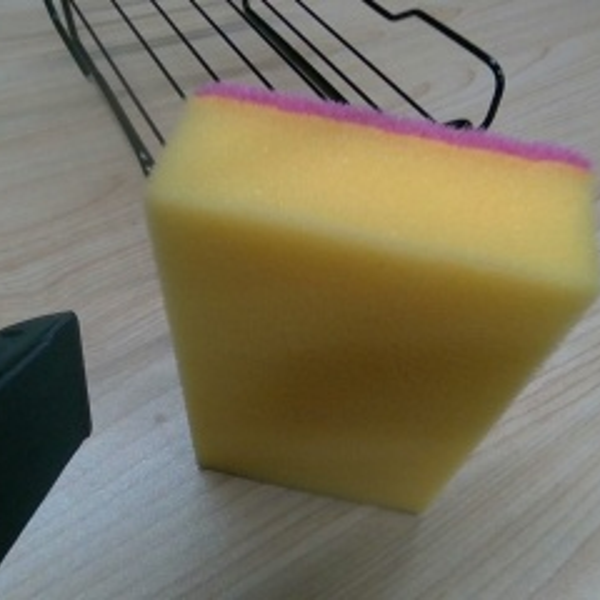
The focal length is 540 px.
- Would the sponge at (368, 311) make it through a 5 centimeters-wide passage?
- no
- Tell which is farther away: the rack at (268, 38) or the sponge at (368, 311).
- the rack
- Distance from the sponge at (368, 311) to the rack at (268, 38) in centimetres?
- 27.0 centimeters
